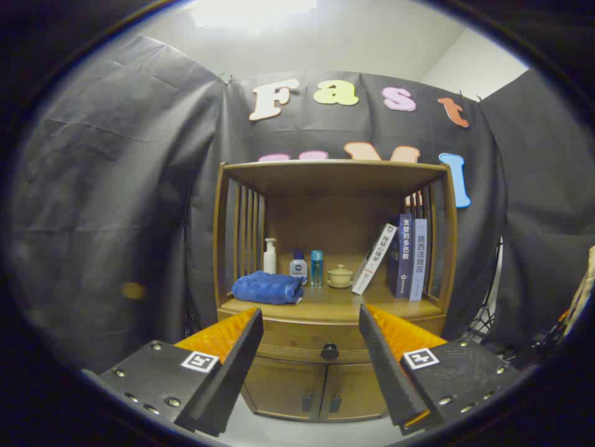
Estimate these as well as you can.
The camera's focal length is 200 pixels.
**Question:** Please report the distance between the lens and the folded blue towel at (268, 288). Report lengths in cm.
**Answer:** 47.1 centimeters.

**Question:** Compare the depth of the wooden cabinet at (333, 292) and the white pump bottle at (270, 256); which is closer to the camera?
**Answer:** The wooden cabinet.

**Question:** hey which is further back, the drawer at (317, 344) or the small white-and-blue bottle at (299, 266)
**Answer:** The small white-and-blue bottle.

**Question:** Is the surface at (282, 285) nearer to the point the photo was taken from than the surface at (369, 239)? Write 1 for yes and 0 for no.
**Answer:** 1

